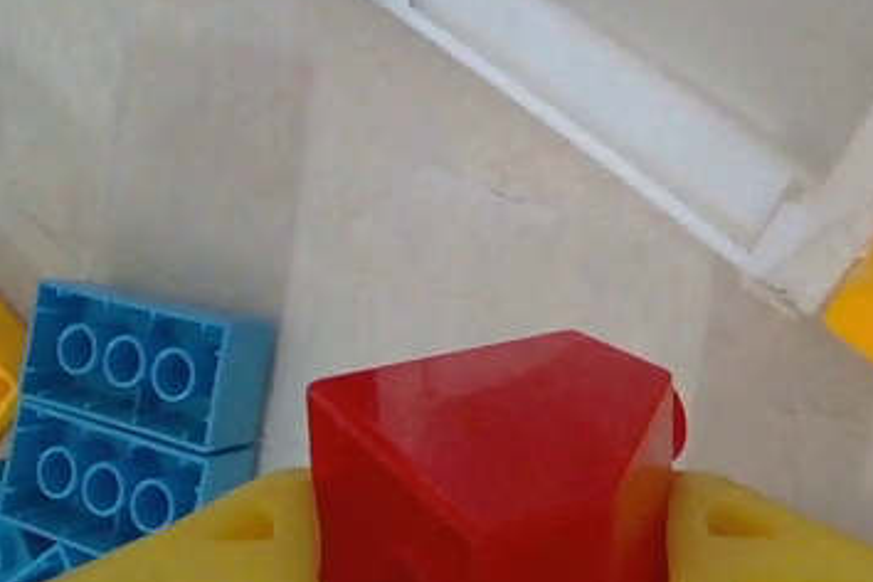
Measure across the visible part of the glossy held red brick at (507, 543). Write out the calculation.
Real size ≈ 2.8 cm
Opposite edges: (321, 543), (664, 543)
Size in pixels = 664 − 321 = 343 px
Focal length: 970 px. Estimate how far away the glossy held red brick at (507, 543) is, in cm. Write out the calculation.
Depth = focal length × real size / size in pixels = 970 × 2.8 / 343 = 7.9 cm
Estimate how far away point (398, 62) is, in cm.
25.1
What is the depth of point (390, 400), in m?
0.089
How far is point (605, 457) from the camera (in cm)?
7.8
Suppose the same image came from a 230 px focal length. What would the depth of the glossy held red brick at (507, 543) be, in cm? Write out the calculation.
Depth = focal length × real size / size in pixels = 230 × 2.8 / 343 = 1.9 cm
